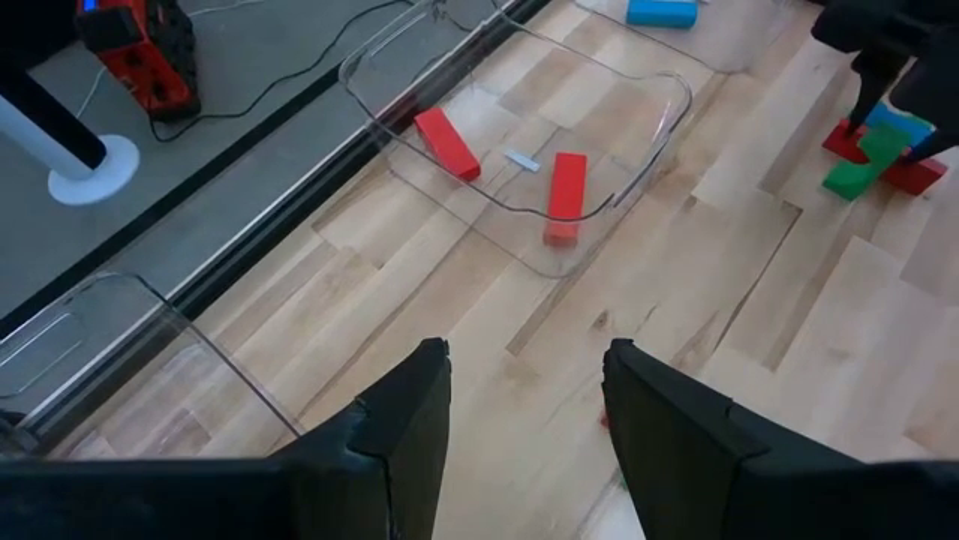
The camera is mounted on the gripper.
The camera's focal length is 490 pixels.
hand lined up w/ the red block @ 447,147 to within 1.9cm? No
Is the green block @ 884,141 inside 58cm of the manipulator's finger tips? Yes
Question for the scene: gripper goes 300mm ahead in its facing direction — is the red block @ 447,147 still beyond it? Yes
